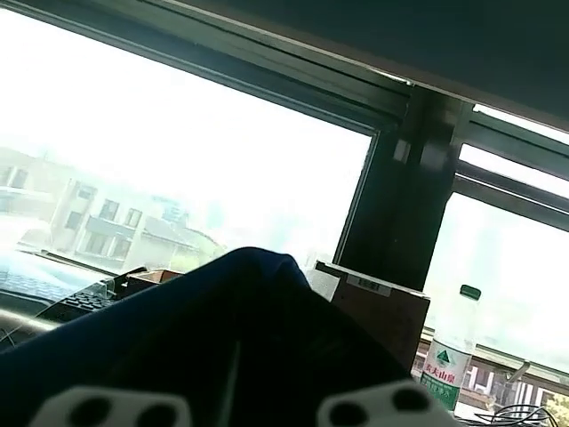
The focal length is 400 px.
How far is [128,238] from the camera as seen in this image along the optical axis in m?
0.894

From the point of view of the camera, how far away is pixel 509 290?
890 mm

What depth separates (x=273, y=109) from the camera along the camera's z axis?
0.902m

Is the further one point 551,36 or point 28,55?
point 28,55

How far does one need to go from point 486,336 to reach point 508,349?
54mm

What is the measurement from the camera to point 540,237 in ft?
2.949

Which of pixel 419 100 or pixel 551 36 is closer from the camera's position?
pixel 551 36

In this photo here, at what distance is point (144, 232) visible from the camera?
0.896 metres

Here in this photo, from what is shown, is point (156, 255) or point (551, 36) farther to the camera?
point (156, 255)

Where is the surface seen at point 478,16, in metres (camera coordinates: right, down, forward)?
(0.224, -0.241, 0.491)

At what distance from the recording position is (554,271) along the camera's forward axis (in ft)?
2.933

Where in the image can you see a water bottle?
(449,357)

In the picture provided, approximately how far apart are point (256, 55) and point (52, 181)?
21.03 inches

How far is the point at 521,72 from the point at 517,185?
0.482 m

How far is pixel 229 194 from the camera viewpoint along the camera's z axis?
2.953 feet

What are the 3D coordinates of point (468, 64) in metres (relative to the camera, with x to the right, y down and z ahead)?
(0.212, -0.183, 0.493)

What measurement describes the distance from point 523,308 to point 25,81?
1229 mm

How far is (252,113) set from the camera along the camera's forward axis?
2.968ft
